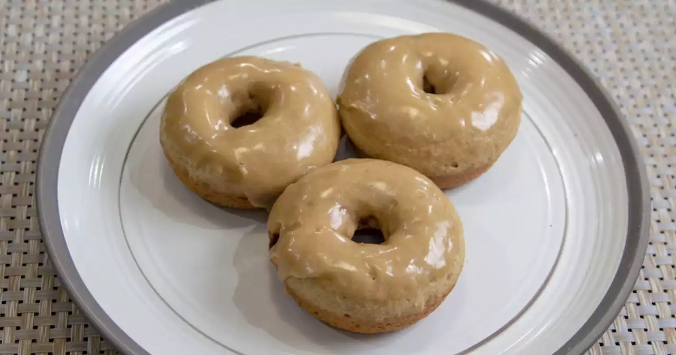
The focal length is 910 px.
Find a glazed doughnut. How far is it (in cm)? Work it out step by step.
Pixel: (359, 265)
Opposite edges: (268, 225), (462, 263)
Size in pixels = √((462 − 268)² + (263 − 225)²) = 198 px
Real size ≈ 8.0 cm
Distance from the camera = focal length × real size ÷ size in pixels = 910 × 8.0 ÷ 198 = 36.8 cm
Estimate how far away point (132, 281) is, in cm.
38.1
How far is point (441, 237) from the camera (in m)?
0.370
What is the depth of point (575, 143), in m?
0.440
